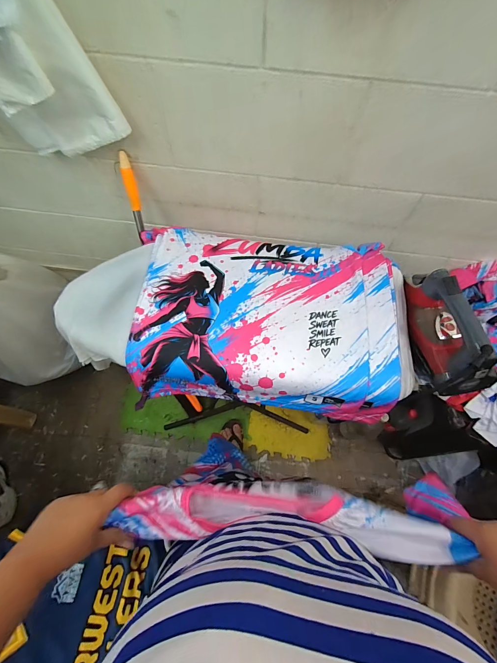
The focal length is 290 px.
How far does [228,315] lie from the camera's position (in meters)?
0.607

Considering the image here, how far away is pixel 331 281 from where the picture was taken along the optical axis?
2.141 ft

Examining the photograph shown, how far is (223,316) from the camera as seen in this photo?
0.606m

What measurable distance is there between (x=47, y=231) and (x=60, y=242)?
5.2cm

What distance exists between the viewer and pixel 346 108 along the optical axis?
0.579 m

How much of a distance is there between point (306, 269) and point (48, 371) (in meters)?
1.099

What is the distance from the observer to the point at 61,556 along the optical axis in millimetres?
325

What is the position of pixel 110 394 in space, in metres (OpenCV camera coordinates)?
(-0.609, 0.286, 1.268)

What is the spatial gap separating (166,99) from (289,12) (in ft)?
0.922

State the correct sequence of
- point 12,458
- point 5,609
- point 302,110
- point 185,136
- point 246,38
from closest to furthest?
1. point 5,609
2. point 246,38
3. point 302,110
4. point 185,136
5. point 12,458

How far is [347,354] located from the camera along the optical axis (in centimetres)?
57.9

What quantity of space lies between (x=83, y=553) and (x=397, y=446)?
117.4 centimetres

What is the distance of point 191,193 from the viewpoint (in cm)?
81.0

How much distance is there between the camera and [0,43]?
1.573 ft

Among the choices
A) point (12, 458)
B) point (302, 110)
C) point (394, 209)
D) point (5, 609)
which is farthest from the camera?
point (12, 458)

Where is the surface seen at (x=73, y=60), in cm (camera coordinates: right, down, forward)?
(-30.7, -47.3, 53.4)

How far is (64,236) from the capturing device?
3.508 ft

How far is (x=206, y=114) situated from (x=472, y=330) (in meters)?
0.679

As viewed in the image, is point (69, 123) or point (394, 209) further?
point (394, 209)

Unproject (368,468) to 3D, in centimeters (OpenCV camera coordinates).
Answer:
(49.5, 57.0, 115.9)

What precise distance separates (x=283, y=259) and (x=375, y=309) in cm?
23.2

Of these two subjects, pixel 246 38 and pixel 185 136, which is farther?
pixel 185 136
